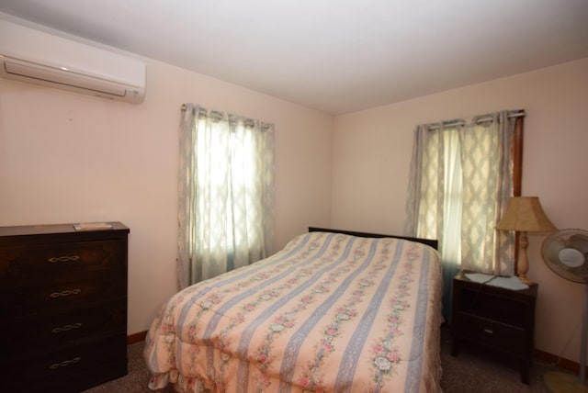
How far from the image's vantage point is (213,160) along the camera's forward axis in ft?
8.15

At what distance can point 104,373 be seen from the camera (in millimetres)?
1729

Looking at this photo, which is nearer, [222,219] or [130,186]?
[130,186]

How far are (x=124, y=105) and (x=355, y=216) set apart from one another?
2.74 m

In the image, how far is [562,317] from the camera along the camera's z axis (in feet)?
6.82

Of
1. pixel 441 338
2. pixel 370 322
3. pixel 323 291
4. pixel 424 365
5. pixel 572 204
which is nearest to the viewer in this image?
pixel 424 365

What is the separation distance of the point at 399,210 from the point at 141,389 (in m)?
2.79

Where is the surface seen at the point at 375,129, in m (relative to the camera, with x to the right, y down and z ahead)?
(1.01, -0.84, 3.25)

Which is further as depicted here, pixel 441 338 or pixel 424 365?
pixel 441 338

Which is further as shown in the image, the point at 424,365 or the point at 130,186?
the point at 130,186

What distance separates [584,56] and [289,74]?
230 centimetres

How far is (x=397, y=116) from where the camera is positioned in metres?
3.04

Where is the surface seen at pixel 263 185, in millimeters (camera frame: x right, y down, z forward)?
(-333, -124, 2826)

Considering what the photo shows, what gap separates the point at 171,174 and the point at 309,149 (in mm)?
1753

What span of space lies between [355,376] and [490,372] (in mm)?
1663

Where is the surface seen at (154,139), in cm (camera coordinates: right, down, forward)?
(-118, -49, 222)

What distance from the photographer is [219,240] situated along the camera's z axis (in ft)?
8.19

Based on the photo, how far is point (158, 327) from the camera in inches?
60.8

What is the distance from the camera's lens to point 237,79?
254 cm

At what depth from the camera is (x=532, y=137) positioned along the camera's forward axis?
87.4 inches

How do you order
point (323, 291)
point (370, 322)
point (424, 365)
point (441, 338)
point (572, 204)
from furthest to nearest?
point (441, 338), point (572, 204), point (323, 291), point (370, 322), point (424, 365)

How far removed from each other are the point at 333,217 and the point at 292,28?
8.25 feet

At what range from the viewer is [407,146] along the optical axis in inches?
116
